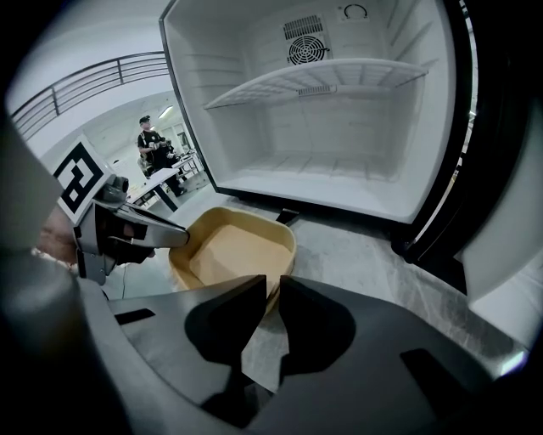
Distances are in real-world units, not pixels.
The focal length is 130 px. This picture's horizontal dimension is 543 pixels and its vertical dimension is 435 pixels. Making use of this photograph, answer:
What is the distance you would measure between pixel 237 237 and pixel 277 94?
361mm

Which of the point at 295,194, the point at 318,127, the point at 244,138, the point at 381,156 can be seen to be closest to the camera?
the point at 295,194

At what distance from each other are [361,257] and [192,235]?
25.2 cm

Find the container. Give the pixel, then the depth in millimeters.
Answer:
[233, 246], 185 millimeters

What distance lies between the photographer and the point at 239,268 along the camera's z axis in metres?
0.161

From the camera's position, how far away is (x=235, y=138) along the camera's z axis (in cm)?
29.1

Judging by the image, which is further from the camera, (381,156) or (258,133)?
(258,133)

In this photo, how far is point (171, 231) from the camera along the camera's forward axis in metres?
0.146

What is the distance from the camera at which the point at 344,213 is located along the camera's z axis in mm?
167

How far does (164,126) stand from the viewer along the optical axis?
320.3 centimetres

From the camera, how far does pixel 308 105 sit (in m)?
0.252

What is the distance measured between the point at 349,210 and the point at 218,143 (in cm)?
29.4

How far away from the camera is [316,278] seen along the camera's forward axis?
151mm

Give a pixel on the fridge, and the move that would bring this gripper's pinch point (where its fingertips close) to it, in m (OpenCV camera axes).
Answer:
(340, 127), offset (0.168, -0.257, 0.140)

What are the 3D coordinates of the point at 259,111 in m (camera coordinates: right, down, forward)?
(-0.037, -0.299, 0.314)

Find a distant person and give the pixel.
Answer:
(153, 140)

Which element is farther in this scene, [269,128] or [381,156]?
[269,128]

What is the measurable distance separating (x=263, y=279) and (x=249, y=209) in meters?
0.200

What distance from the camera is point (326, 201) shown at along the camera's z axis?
0.172m

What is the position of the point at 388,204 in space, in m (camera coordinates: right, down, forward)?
(0.154, -0.014, 0.137)
